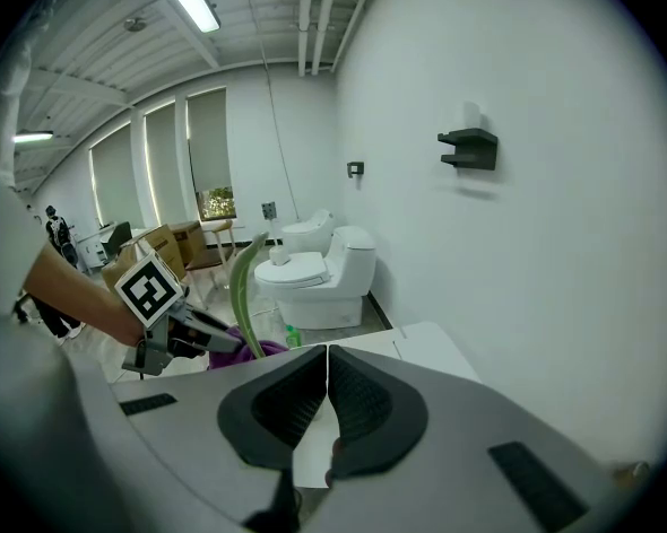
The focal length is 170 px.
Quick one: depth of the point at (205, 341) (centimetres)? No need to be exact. 20 centimetres.
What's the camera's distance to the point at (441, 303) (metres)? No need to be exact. 0.63 metres.
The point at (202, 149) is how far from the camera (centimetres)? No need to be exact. 192 centimetres.
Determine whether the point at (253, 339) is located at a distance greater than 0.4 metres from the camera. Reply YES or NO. NO.
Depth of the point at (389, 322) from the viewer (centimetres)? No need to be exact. 113 centimetres.
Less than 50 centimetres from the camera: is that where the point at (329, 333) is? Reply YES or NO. NO.
